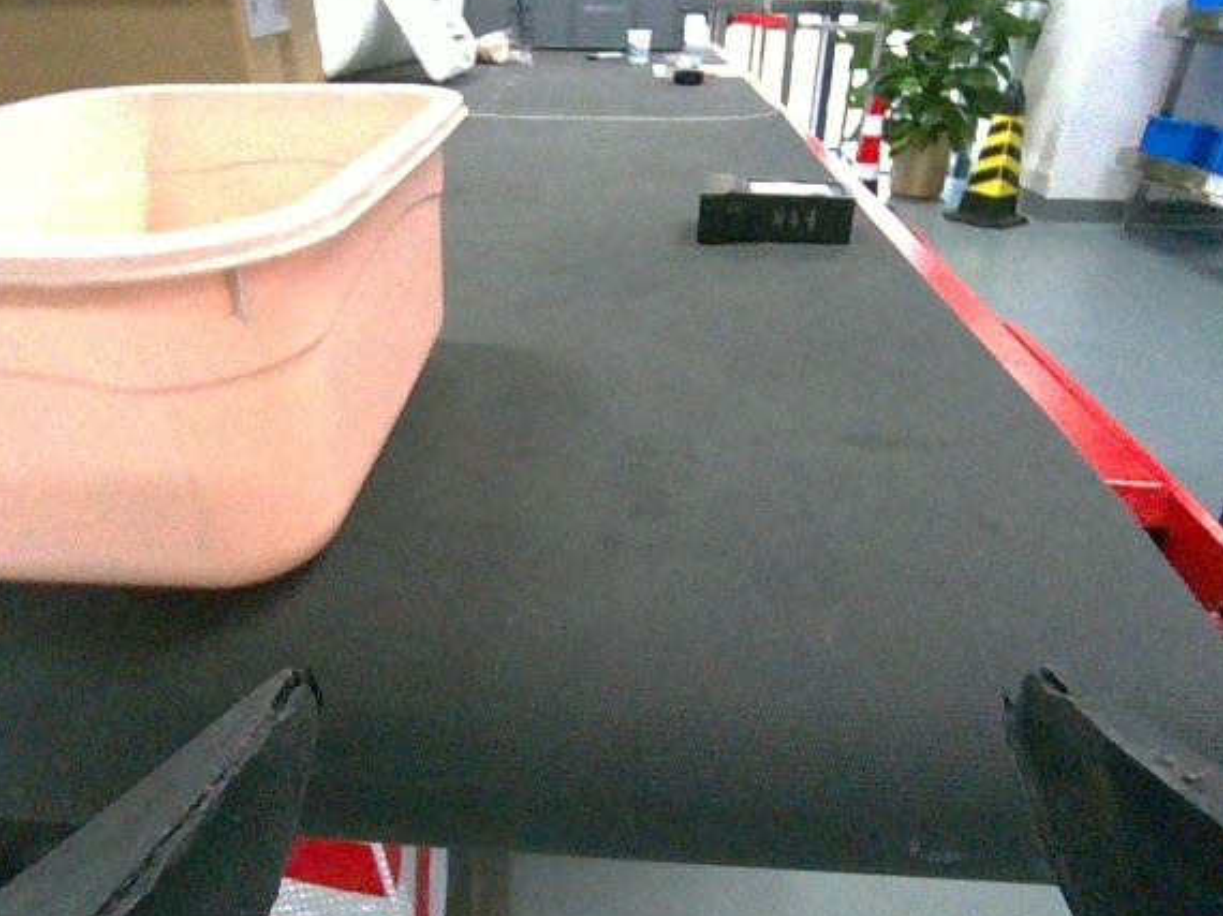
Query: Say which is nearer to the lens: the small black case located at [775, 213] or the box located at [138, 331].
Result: the box
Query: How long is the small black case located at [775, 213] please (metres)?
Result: 0.143m
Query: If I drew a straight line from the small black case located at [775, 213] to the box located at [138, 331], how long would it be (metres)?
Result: 0.650m
